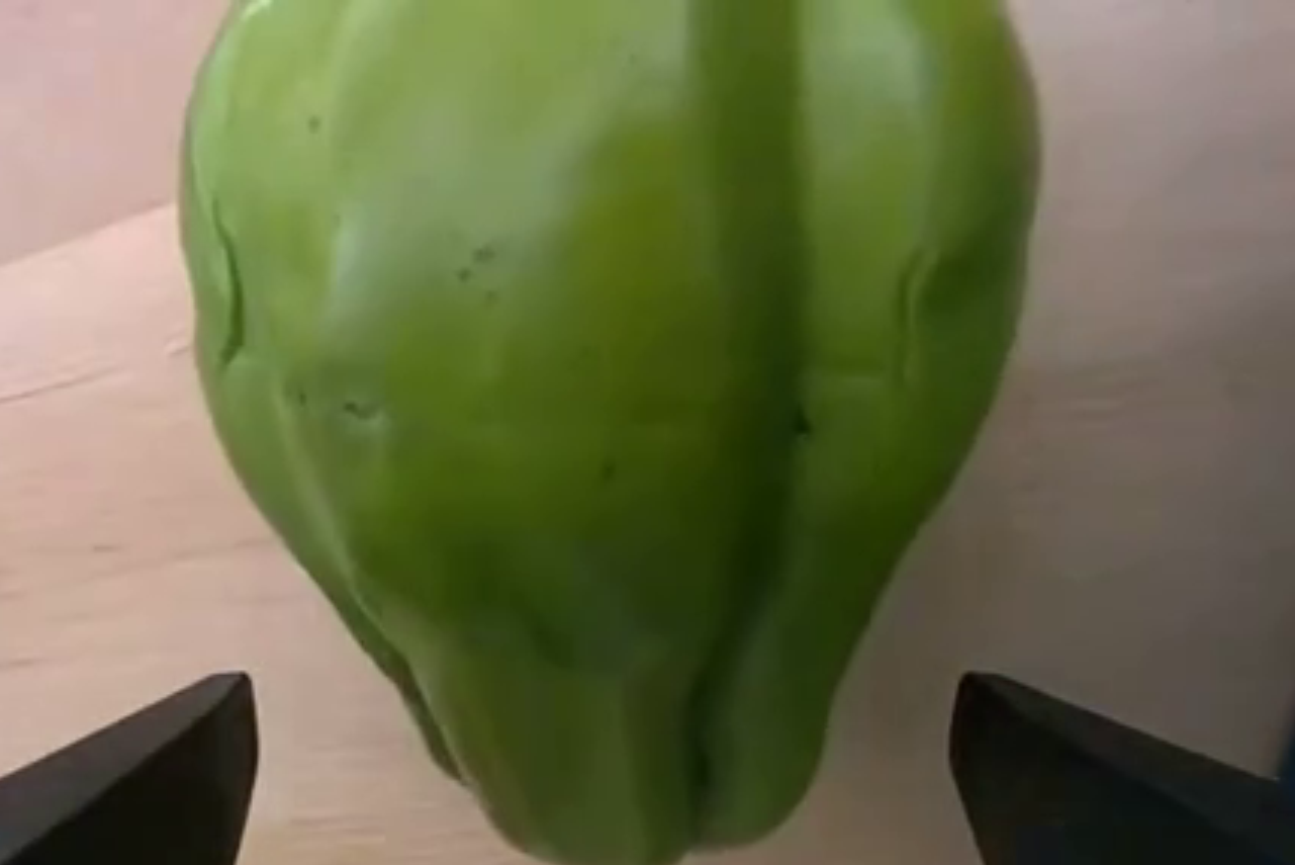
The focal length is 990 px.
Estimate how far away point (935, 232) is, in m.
0.066
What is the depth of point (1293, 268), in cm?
10.8
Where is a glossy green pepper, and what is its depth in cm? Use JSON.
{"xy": [608, 238], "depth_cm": 6.3}
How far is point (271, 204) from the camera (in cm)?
7.1
